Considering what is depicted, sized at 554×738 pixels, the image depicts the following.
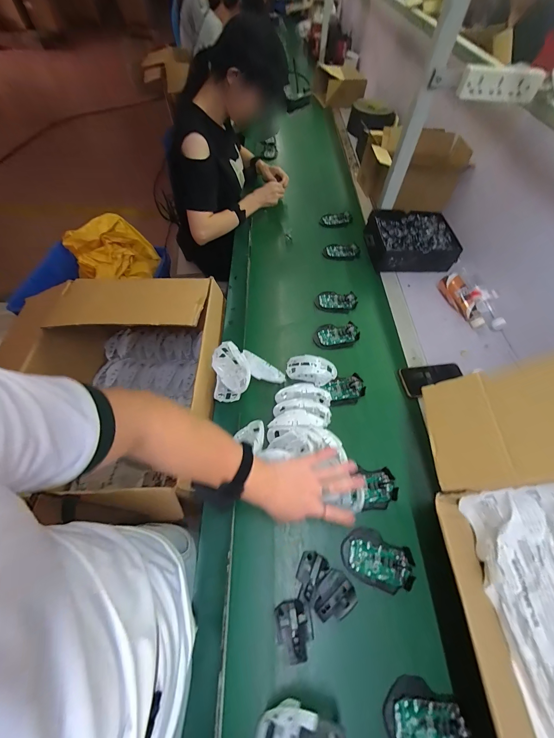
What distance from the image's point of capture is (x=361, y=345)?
2.366 feet

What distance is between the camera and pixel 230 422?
2.010 feet

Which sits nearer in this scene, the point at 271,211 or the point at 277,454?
the point at 277,454

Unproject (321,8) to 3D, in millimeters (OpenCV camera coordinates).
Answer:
(255, -2072, 1405)

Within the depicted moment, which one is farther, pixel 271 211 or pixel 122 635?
pixel 271 211

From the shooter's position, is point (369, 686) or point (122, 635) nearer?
point (122, 635)

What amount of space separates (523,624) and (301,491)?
31.9 centimetres

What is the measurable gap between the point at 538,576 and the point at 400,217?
33.98 inches

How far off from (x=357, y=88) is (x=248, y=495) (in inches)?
72.97

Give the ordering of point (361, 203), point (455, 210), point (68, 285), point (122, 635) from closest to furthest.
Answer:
point (122, 635)
point (68, 285)
point (455, 210)
point (361, 203)

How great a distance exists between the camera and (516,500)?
0.426 metres

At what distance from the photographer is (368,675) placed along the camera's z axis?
488 mm

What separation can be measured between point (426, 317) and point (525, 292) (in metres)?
0.486

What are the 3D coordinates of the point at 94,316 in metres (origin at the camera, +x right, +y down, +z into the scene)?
(-0.480, -0.151, 0.772)

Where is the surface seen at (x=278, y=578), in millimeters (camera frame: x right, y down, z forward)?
(5, 329, 508)

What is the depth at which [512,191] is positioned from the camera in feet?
2.599

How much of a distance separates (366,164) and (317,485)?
1.084 meters

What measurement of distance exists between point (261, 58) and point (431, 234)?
25.10 inches

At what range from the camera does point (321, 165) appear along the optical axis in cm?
132.1

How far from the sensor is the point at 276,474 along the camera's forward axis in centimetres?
45.7

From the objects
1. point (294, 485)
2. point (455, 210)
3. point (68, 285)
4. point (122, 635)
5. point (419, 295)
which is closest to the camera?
point (122, 635)

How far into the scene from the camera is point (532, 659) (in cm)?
39.1

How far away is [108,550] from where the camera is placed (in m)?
0.351
